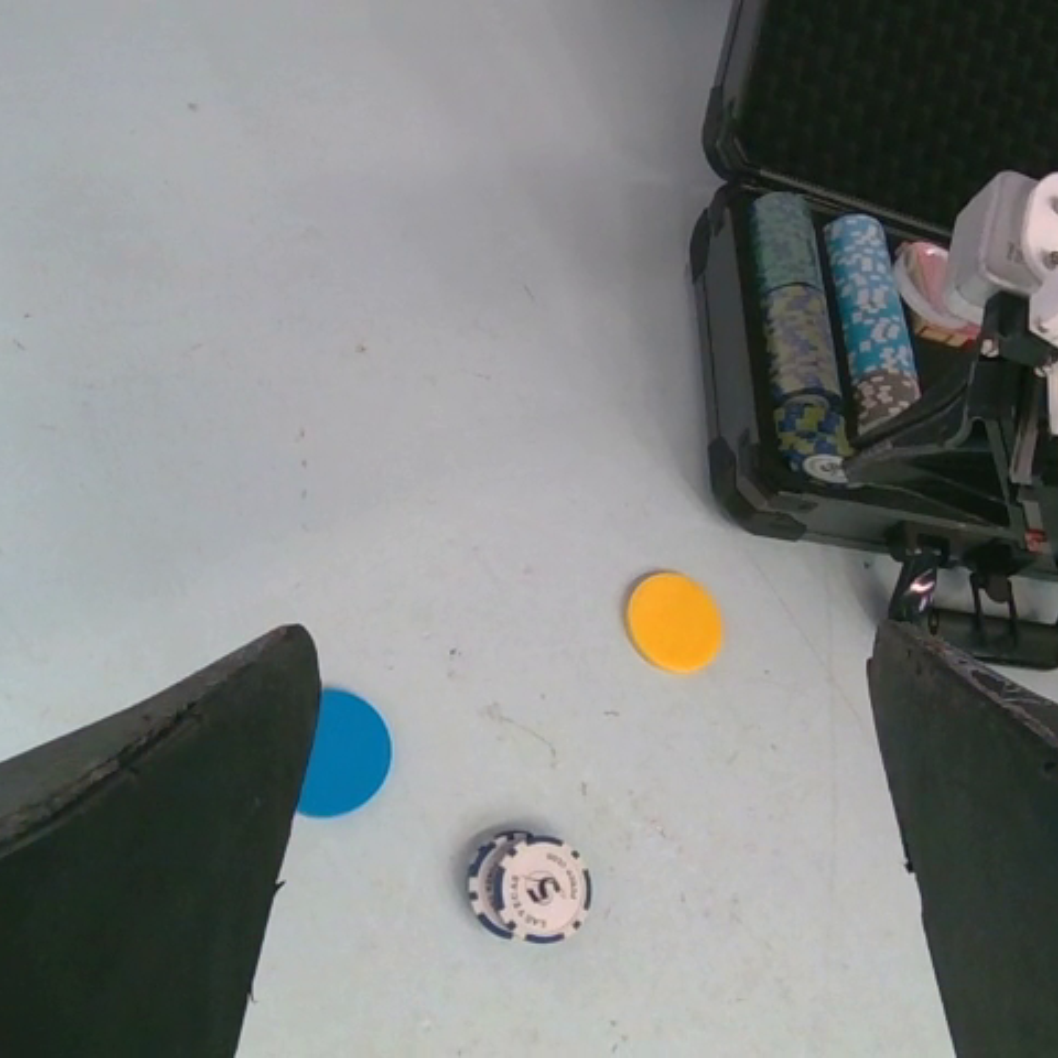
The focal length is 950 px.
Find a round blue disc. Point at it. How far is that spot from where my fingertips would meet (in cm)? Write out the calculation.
Where the fingertips would meet: at (592, 646), depth ≈ 14.9 cm
Round blue disc: at (347, 770), depth ≈ 37.2 cm
Forward = object depth − fingertip depth = 37.2 − 14.9 = 22.3 cm
Right of the fingertips ≈ -9.9 cm
Down from the fingertips ≈ 7.6 cm
Total distance = √(forward² + right² + down²) = √(22.3² + (-9.9)² + 7.6²) = 25.6 cm
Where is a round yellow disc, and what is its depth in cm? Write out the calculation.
Location: (671, 616)
Edges: (637, 585), (710, 659)
Apparent size = √((710 − 637)² + (659 − 585)²) = 104 px
True size ≈ 5.0 cm
Distance = focal length × true size ÷ apparent size = 950 × 5.0 ÷ 104 = 45.7 cm
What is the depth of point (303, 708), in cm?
14.1
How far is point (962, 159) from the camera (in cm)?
59.0
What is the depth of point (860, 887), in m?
0.440
